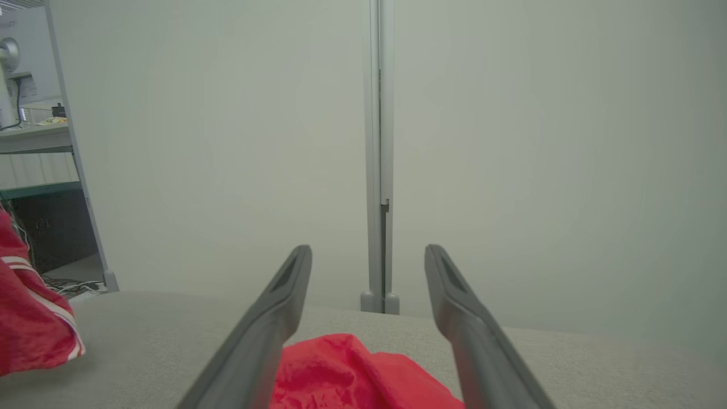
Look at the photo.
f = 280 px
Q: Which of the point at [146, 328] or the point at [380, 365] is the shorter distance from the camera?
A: the point at [380, 365]
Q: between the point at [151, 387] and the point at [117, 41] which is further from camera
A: the point at [117, 41]
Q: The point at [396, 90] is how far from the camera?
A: roughly 64.7 cm
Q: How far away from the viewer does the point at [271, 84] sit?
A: roughly 70.6 cm
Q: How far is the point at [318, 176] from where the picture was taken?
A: roughly 74.0 cm
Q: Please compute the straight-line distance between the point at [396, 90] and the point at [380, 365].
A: roughly 60.0 cm
